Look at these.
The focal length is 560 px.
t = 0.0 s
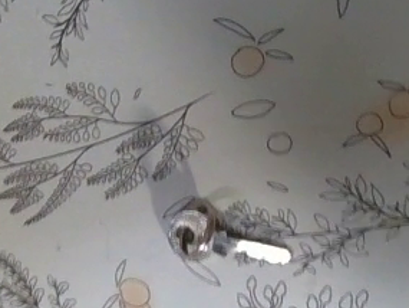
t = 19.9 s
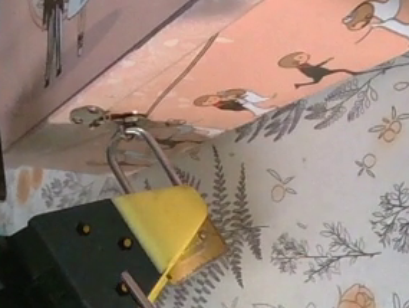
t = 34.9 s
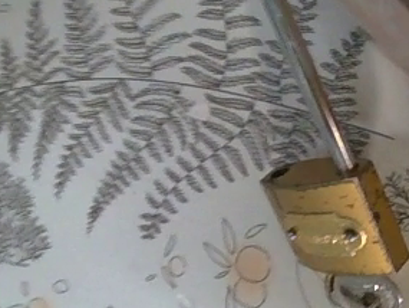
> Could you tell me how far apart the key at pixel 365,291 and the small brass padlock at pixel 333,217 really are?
That's roughly 2.7 cm.
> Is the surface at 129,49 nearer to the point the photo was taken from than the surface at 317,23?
No
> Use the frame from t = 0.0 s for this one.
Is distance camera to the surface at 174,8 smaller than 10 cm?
No
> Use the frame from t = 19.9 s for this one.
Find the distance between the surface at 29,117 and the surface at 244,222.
Just about 12.1 cm.
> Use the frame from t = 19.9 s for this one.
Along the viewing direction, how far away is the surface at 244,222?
It's 27.7 cm away.
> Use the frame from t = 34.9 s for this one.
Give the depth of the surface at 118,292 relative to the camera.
Its depth is about 17.6 cm.
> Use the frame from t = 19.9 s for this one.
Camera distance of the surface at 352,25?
Somewhere near 19.0 cm.
